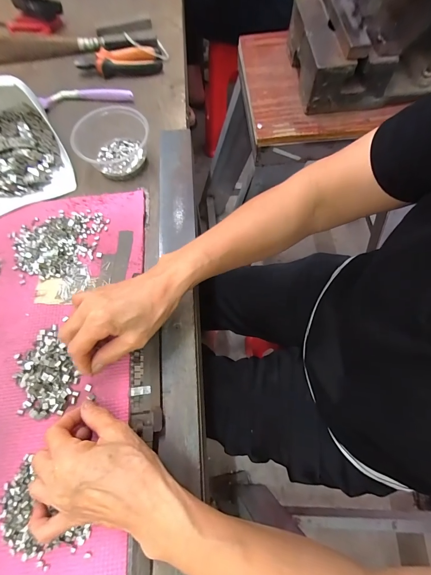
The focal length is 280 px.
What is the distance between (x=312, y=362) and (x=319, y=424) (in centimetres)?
8.7

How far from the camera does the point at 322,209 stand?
326 mm

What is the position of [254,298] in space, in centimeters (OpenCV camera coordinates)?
(8.2, 2.3, 59.9)

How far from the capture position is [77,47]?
1.740 ft

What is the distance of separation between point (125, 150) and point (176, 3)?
411 millimetres

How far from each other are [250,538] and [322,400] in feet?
0.683

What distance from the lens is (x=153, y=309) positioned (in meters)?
0.271

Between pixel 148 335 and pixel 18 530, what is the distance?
8.34 inches

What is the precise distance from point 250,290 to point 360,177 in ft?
1.112

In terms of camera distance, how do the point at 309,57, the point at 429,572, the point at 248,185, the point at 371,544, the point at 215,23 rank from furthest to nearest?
the point at 215,23 > the point at 371,544 > the point at 248,185 > the point at 309,57 > the point at 429,572

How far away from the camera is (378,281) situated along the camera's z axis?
0.292 m

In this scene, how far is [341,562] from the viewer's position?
0.236 metres

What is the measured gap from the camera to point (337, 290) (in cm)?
42.6

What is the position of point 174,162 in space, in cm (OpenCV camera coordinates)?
(-6.2, -18.7, 42.8)

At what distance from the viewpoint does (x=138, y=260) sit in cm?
36.8

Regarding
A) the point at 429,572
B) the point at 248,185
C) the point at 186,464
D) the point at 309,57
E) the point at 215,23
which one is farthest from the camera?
the point at 215,23

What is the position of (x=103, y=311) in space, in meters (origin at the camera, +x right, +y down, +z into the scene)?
(-0.100, 0.022, 0.253)

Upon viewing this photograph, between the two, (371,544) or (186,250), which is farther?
(371,544)

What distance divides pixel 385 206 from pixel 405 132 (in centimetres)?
7.2

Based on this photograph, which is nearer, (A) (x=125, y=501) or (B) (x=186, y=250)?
(A) (x=125, y=501)

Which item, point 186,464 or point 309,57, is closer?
point 186,464

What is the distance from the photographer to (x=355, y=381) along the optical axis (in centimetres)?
32.4

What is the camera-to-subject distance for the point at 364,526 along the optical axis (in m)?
0.693
